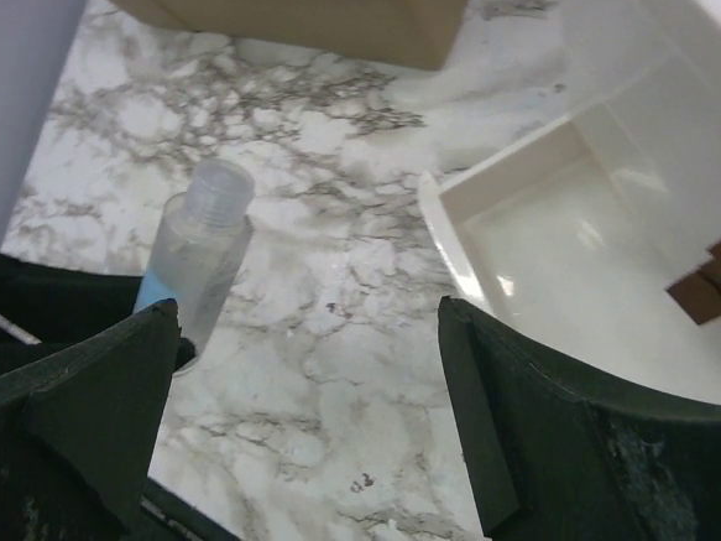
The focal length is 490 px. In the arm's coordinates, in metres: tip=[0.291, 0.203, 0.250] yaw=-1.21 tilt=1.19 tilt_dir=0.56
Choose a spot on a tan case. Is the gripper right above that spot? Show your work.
Tan case: at (376, 3)
Where the gripper would land: (471, 351)
Offset right in the image ≈ -0.019 m
Offset up in the image ≈ 0.225 m
Image right, in the arm's axes = (cos(yaw), sin(yaw)) = (cos(-1.21), sin(-1.21)) = (0.353, -0.936)
Image up, in the arm's axes = (-sin(yaw), cos(yaw)) = (0.936, 0.353)
Move = offset right × image right + offset up × image up = -0.019 × (0.353, -0.936) + 0.225 × (0.936, 0.353) = (0.204, 0.097) m
Target = tip + move = (0.291, 0.203) + (0.204, 0.097) = (0.495, 0.300) m
Length of the move = √(0.204² + 0.097²) = 0.226 m
Lined up (within 0.02 m)? 0.226 ≥ 0.02, so no
